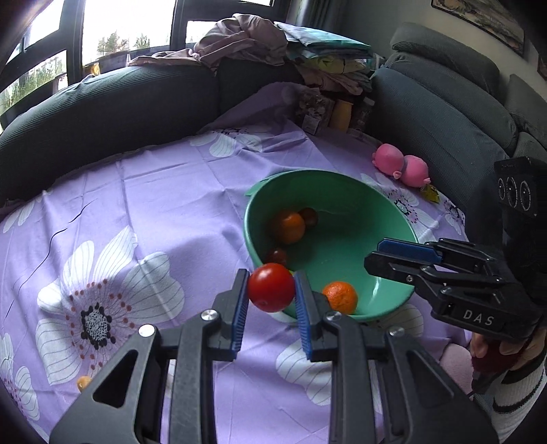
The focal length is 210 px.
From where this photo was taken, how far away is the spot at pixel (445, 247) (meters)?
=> Close to 0.134 meters.
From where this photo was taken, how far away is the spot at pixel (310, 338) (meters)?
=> Close to 0.071 meters.
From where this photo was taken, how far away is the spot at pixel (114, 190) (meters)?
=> Close to 0.290 meters.
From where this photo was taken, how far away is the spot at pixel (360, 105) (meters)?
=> Close to 0.604 meters.
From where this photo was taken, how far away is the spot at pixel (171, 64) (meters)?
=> Close to 0.378 meters.
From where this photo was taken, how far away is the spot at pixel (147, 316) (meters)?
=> Close to 0.176 meters.
